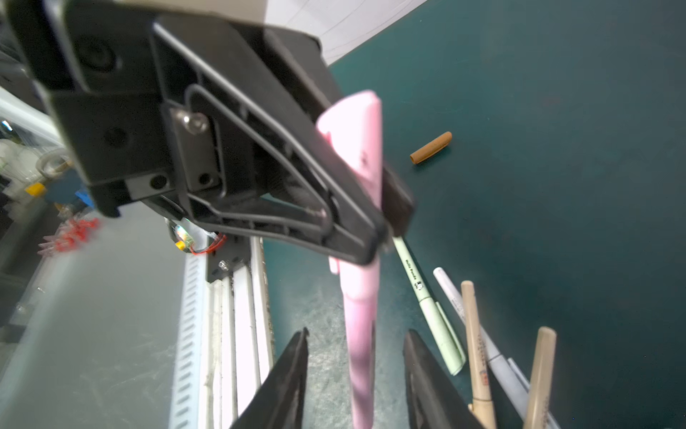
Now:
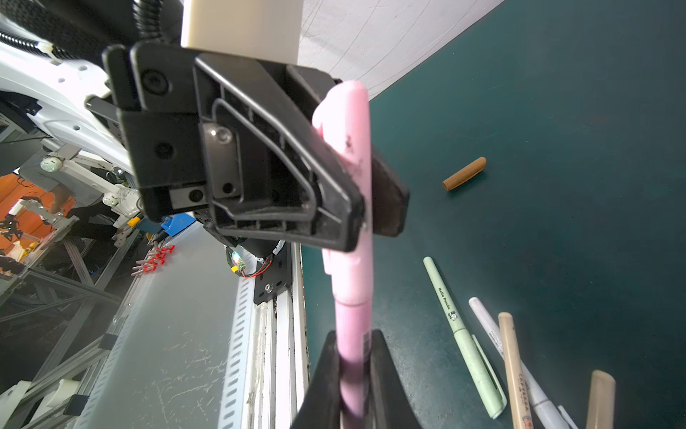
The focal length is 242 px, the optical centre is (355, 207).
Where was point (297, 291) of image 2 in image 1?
[257, 266]
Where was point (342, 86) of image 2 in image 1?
moved
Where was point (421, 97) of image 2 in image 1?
[388, 64]
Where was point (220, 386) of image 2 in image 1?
[170, 371]
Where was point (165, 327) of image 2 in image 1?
[93, 313]
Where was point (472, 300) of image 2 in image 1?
[436, 271]
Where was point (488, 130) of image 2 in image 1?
[454, 105]
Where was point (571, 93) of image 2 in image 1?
[529, 74]
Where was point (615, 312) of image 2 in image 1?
[556, 277]
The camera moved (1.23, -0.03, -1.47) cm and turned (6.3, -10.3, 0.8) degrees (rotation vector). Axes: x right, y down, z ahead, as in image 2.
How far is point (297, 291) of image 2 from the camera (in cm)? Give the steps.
Same point in image 1: (257, 266)
Lens distortion: small
With the camera's turn undone = (257, 266) rotated by (-6.3, 10.3, -0.8) degrees = (303, 292)
Shift in x = 303 - 297 = 6 px, too small to triangulate
Depth by eye ≈ 35.6 cm
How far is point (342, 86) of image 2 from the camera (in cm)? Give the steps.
Same point in image 1: it moved, so can't triangulate
Depth by eye ≈ 6.2 cm
